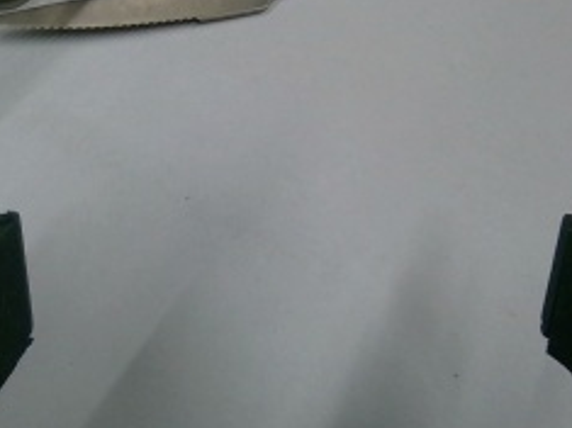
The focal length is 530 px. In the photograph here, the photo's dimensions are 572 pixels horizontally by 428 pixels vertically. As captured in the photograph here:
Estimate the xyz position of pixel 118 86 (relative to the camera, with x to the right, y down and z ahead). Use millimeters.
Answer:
(-55, -42, 166)

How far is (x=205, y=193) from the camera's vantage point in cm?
14.9

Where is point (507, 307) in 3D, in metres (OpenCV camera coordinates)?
(0.056, 0.024, 0.141)

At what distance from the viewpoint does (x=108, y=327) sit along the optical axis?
0.12m

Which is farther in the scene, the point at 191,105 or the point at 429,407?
the point at 191,105

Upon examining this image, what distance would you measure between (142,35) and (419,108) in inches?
3.85

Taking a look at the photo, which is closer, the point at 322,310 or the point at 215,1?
the point at 322,310

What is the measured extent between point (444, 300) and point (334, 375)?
0.04m

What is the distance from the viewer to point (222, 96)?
0.17 metres

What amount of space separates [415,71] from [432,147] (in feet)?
0.11

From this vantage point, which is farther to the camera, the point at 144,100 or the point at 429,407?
the point at 144,100

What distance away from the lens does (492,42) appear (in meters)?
0.20

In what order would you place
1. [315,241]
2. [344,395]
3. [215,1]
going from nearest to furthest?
[344,395] → [315,241] → [215,1]

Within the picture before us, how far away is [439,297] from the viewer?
0.460 feet

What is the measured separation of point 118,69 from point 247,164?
0.06m

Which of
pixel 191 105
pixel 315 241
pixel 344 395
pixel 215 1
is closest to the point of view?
pixel 344 395

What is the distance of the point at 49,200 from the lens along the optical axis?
14.1 cm

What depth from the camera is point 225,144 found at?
6.24 inches

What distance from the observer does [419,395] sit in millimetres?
126

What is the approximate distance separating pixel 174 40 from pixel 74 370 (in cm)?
11.5

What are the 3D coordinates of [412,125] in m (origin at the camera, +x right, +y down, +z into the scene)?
(0.040, -0.028, 0.171)

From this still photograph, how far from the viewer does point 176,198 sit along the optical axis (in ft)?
0.48

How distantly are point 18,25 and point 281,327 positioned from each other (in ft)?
0.44
